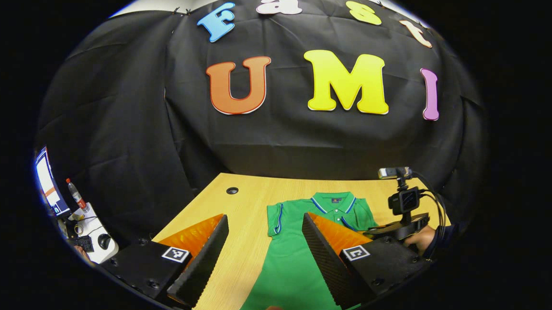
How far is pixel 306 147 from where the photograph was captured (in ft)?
2.042

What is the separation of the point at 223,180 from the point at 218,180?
2.6 centimetres

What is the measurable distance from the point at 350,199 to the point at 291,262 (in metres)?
0.355

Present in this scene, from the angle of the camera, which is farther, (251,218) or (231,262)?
(251,218)

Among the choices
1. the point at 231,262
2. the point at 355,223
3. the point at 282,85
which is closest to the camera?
the point at 231,262

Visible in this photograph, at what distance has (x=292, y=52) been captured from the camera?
0.498 metres

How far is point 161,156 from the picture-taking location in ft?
2.002

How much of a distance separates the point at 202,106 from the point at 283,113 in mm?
389

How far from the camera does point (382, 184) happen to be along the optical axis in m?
0.579

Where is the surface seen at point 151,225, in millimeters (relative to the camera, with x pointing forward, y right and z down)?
(552, -693, 454)

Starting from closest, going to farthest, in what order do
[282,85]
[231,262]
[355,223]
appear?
[231,262]
[355,223]
[282,85]

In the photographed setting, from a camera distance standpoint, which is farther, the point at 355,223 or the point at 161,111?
the point at 161,111

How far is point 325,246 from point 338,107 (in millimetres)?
575

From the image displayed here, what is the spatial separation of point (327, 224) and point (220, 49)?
0.841 metres

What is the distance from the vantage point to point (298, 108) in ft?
1.882

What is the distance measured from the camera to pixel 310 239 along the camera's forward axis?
0.117 meters

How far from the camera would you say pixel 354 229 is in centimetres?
38.3

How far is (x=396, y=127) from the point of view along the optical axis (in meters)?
0.500

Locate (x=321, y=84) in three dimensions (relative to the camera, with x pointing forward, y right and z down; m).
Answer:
(0.522, 0.179, -0.309)

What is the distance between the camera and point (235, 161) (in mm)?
726

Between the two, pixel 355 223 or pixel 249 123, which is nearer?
pixel 355 223

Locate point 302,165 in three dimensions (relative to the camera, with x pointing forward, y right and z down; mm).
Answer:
(668, 117, 52)

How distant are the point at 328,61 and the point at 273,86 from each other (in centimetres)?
26.1
